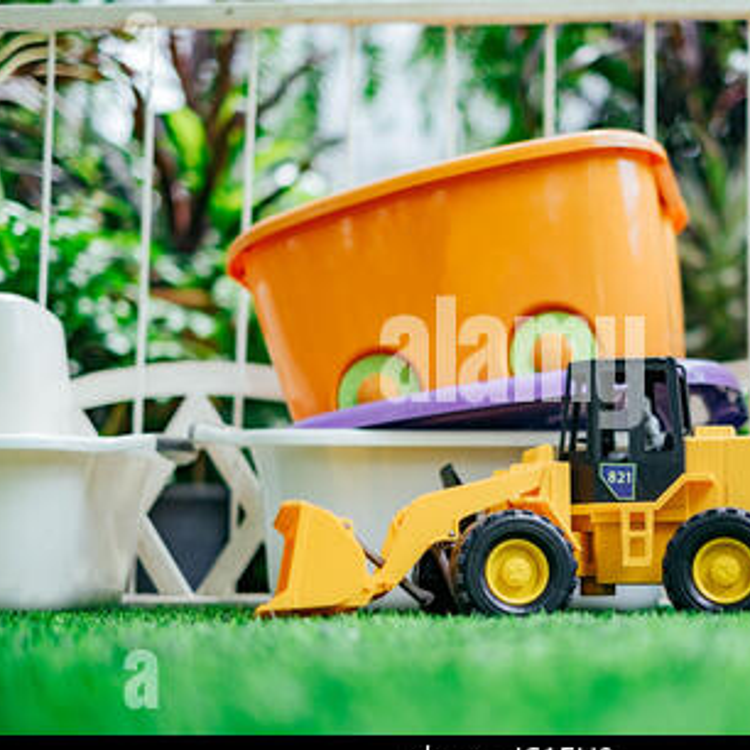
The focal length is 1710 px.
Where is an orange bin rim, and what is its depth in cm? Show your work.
Position in the image: (459, 170)
Opposite edges: (229, 248), (660, 150)
Size in the image = sqrt((660 - 229)**2 + (248 - 150)**2) = 442 px
Real size ~ 47.5 cm
Depth = focal length * real size / size in the image = 1710 * 47.5 / 442 = 183.8 cm
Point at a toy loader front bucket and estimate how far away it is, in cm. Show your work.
Position in the image: (317, 564)
Opposite edges: (307, 503), (327, 611)
Size in the image = sqrt((327 - 307)**2 + (611 - 503)**2) = 110 px
Real size ~ 10.2 cm
Depth = focal length * real size / size in the image = 1710 * 10.2 / 110 = 158.6 cm
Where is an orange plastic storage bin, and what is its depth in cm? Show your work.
Position in the image: (479, 258)
Opposite edges: (258, 312), (685, 219)
Size in the image = sqrt((685 - 258)**2 + (312 - 219)**2) = 437 px
Real size ~ 47.5 cm
Depth = focal length * real size / size in the image = 1710 * 47.5 / 437 = 185.9 cm
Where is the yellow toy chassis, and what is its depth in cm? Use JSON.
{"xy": [596, 542], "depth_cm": 166.8}
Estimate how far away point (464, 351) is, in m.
1.843
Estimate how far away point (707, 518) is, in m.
1.620
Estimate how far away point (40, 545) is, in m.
1.780
